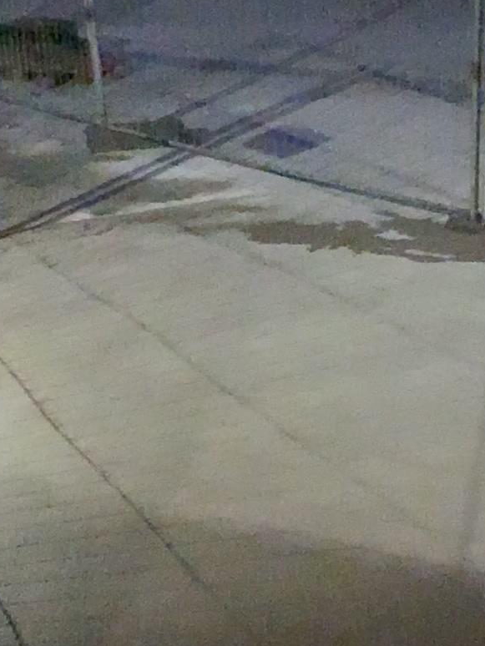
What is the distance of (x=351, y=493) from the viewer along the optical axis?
3.49m

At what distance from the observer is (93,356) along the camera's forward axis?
4.83m

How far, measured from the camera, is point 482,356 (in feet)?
15.1

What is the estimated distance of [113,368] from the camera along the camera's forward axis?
4682mm

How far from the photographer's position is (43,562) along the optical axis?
3.20 meters

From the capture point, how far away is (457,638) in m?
2.70

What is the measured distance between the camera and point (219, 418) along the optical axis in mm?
4129

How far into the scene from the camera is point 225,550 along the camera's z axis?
3202mm
